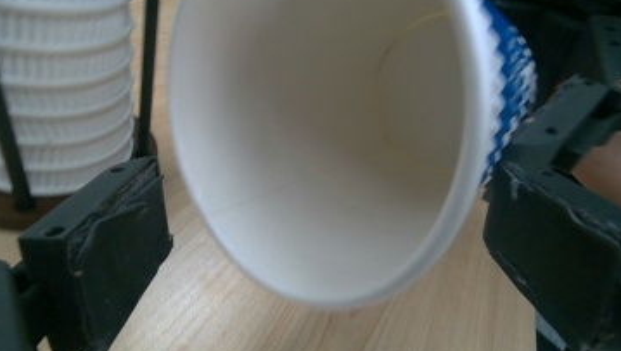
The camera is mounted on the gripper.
The z-distance from the camera to the surface at (594,251) is 0.062 m.
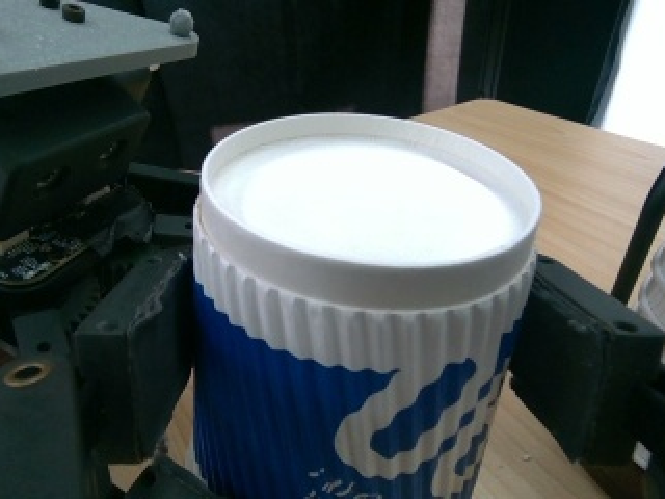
The z-distance from the camera to the surface at (661,134) is 1.568 m.
